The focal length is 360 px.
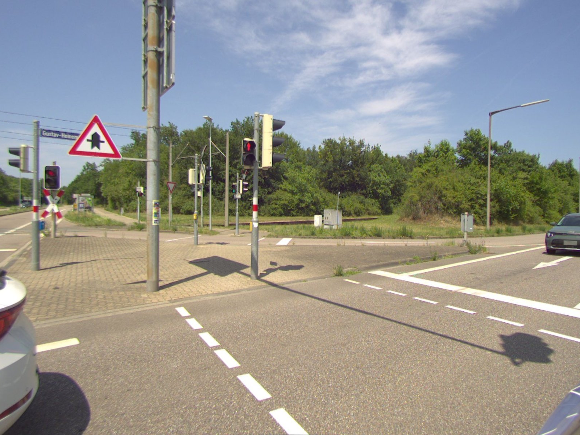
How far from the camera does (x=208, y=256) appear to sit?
1126cm

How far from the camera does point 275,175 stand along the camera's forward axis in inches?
2034

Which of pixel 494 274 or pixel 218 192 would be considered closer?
pixel 494 274

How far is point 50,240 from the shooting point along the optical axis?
1487 cm

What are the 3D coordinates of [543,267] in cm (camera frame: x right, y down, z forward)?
(700, 134, 990)

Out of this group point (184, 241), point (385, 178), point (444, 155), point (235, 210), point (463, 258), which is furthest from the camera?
point (385, 178)

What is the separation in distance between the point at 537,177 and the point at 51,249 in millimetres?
46522

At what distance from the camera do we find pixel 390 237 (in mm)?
21618

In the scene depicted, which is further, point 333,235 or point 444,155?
point 444,155

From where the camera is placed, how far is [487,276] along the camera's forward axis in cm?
860

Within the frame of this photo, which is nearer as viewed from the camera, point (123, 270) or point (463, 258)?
point (123, 270)

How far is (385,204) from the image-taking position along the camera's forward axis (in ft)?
209

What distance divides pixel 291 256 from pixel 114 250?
20.2 ft

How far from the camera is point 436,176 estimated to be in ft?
118

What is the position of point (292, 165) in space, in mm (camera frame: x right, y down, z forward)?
(404, -7961, 56655)

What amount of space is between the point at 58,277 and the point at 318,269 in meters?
5.92

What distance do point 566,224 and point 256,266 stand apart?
39.6 ft

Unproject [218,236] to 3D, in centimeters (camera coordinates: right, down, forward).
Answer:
(-398, 102, 1998)

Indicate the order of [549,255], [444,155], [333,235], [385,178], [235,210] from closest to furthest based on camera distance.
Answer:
[549,255] < [333,235] < [444,155] < [235,210] < [385,178]

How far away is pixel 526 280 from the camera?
310 inches

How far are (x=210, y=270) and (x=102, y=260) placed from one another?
362 centimetres

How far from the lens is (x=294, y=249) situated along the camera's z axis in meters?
13.0

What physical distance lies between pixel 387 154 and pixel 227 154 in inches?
1492
